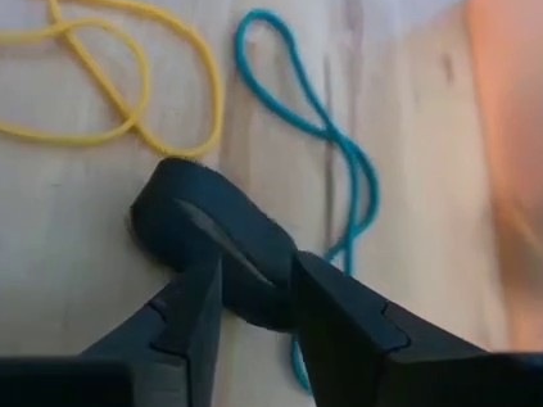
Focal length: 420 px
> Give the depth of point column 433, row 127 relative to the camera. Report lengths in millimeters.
about 206 millimeters
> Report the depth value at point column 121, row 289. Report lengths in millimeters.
about 103 millimeters
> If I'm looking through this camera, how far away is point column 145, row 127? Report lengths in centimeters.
about 12.0 centimeters
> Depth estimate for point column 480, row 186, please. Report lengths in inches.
about 8.4 inches
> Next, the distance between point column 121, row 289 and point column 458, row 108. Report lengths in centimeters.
about 19.3 centimeters
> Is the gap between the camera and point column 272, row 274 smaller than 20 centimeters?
yes
